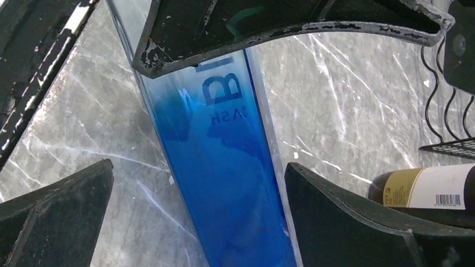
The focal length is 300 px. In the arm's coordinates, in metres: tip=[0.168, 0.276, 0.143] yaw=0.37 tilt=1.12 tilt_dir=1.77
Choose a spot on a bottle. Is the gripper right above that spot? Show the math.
Bottle: pixel (443, 194)
Spot straight below the gripper: (186, 172)
Gap right in the picture: about 0.250 m
Gap up in the picture: about -0.010 m
Picture right, in the arm's axes = (cos(yaw), sin(yaw)) = (cos(0.37), sin(0.37)) = (0.932, 0.362)
Picture up, in the arm's axes = (-sin(yaw), cos(yaw)) = (-0.362, 0.932)
Move = gap right * picture right + gap up * picture up = 0.250 * (0.932, 0.362) + (-0.010) * (-0.362, 0.932) = (0.237, 0.081) m
New position = tip + move = (0.168, 0.276) + (0.237, 0.081) = (0.405, 0.357) m
Length of the move = sqrt(0.237^2 + 0.081^2) = 0.250 m
Lined up (within 0.02 m)? 0.250 >= 0.02, so no
